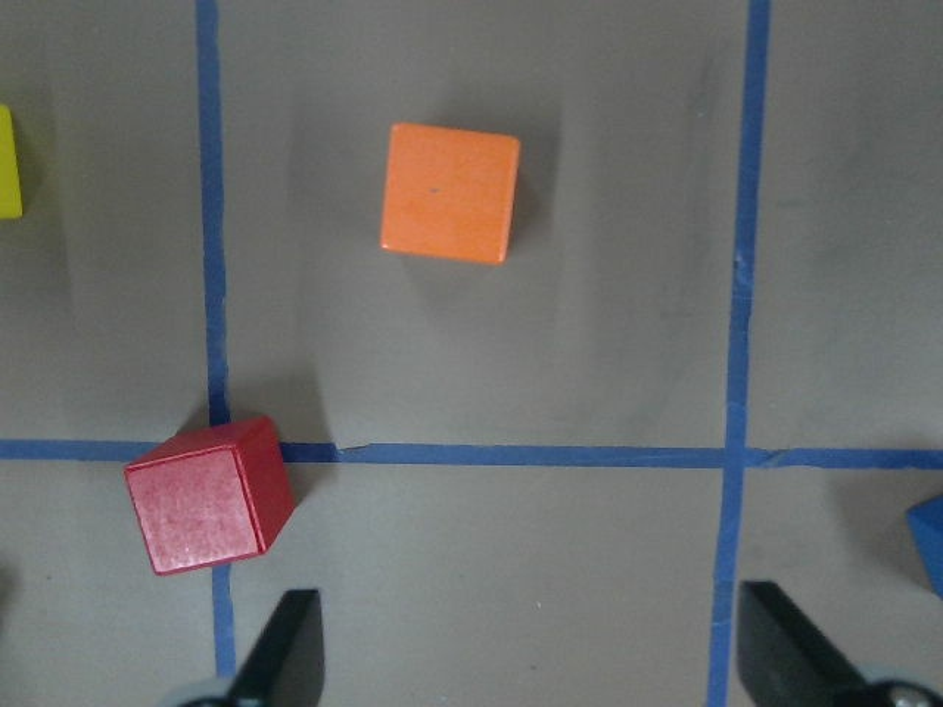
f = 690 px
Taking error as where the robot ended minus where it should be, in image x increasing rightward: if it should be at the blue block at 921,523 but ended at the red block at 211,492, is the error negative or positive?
negative
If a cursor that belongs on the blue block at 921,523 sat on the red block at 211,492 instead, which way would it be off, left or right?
left
